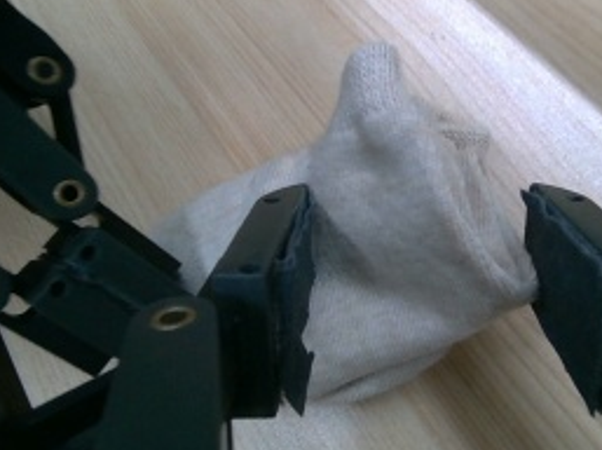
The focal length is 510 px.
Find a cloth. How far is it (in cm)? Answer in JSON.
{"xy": [425, 268], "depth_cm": 8.4}
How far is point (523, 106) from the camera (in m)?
0.139
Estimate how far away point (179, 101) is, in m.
0.160
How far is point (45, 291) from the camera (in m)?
0.089
